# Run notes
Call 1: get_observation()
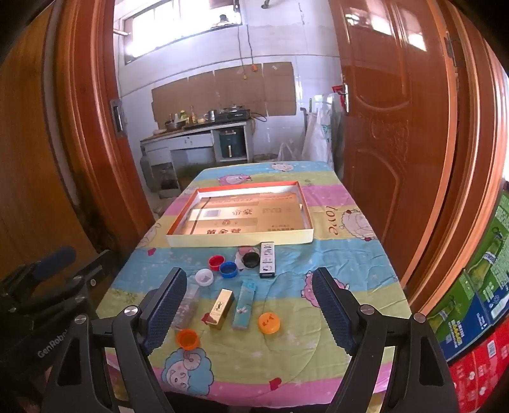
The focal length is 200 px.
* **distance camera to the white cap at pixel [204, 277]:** 31.8 cm.
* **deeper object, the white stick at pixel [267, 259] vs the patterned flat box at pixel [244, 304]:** The white stick.
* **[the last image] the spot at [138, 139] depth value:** 230.7 cm.
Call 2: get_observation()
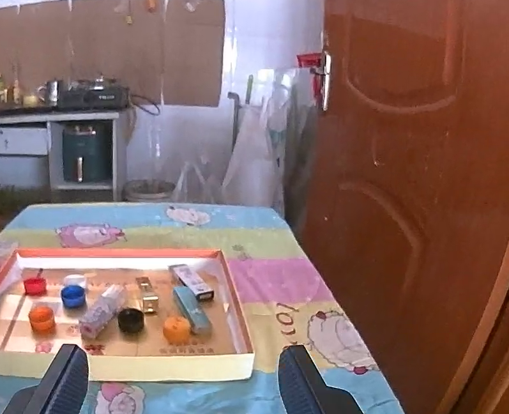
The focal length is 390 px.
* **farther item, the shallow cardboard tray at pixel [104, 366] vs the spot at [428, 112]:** The spot at [428, 112].
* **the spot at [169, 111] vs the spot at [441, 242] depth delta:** 153.9 cm.
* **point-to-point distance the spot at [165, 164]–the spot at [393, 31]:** 170.4 cm.
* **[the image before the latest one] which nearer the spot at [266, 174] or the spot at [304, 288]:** The spot at [304, 288].
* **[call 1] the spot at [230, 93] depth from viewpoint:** 191.1 cm.
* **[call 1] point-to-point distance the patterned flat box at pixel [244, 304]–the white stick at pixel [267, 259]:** 9.4 cm.
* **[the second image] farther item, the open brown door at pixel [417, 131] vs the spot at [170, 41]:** The spot at [170, 41].
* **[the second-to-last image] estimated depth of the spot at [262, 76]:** 176.8 cm.
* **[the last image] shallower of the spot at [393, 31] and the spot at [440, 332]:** The spot at [440, 332].
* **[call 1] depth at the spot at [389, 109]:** 51.1 cm.
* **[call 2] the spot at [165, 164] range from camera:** 225.9 cm.
